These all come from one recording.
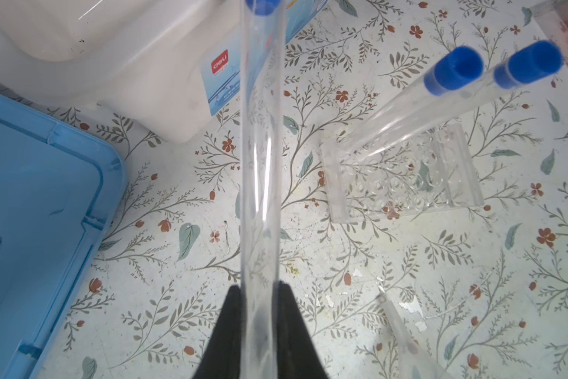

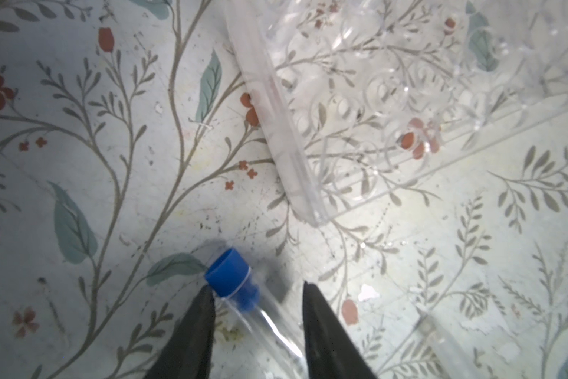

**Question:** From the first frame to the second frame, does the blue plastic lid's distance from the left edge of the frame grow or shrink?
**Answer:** Shrink

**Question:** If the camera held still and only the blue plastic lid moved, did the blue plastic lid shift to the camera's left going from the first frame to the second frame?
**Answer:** Yes

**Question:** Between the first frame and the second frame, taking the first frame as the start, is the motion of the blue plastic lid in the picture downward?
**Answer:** Yes

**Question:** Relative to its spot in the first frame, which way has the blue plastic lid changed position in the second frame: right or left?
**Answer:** Left

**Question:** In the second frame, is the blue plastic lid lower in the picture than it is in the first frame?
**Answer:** Yes

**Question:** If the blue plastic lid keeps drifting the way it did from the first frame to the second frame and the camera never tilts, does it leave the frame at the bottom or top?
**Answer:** Bottom

